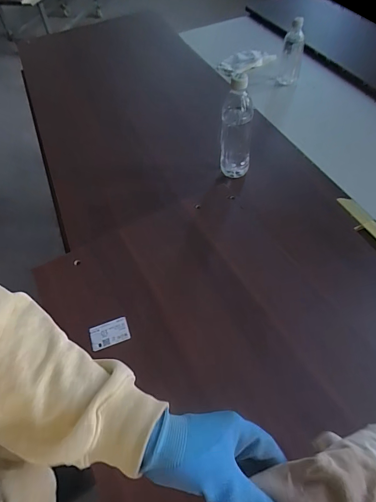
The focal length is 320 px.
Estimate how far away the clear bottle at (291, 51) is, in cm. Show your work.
Edges: (299, 16), (285, 85)
Actual span: about 22.0 cm
Apparent span = sqrt((299 - 285)^2 + (85 - 16)^2) = 70 px
Depth = focal length * actual span / apparent span = 320 * 22.0 / 70 = 100.6 cm
